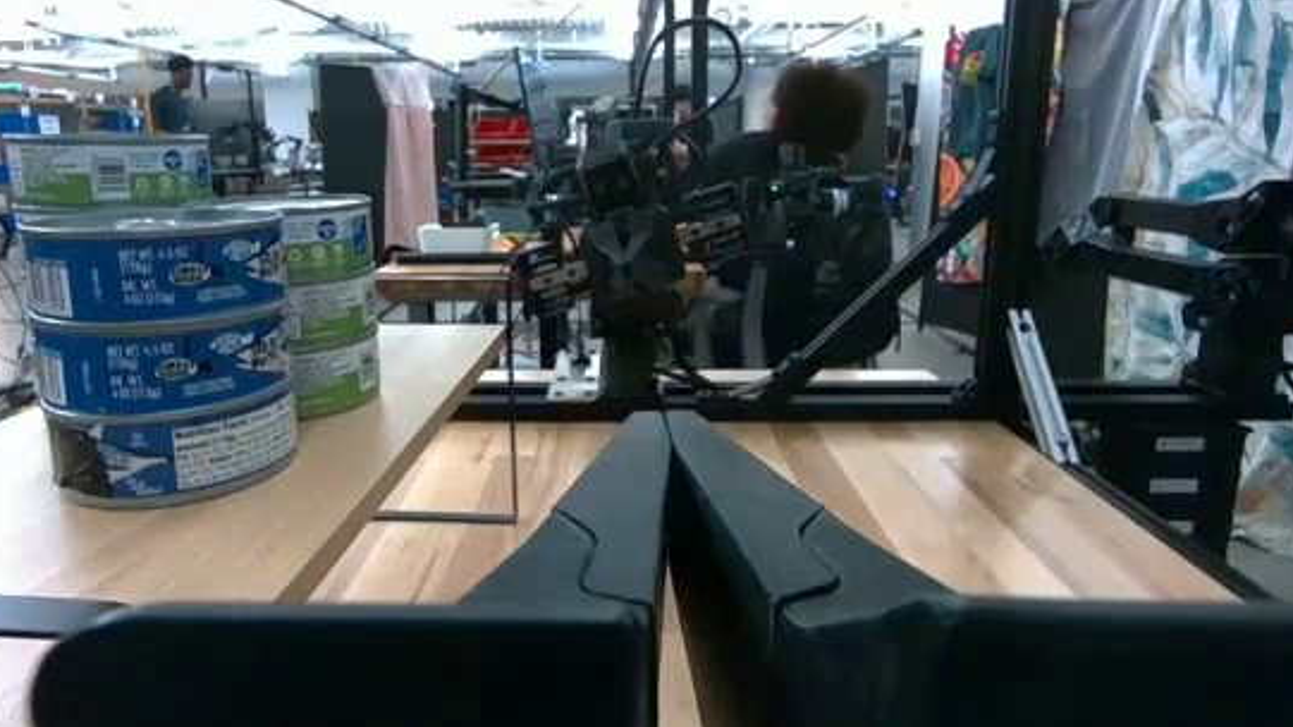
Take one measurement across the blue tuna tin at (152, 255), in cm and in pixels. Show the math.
Physical size ≈ 3.6 cm
Endpoints: (151, 212), (154, 320)
Size in pixels = sqrt((154 - 151)^2 + (320 - 212)^2) = 108 px
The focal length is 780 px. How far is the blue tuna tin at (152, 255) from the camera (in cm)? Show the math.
Distance from the camera = focal length * physical size / size in pixels = 780 * 3.6 / 108 = 26.0 cm
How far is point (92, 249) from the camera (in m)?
0.24
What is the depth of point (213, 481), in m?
0.27
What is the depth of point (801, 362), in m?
0.77
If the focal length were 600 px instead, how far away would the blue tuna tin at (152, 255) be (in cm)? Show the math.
Distance from the camera = focal length * physical size / size in pixels = 600 * 3.6 / 108 = 20.0 cm
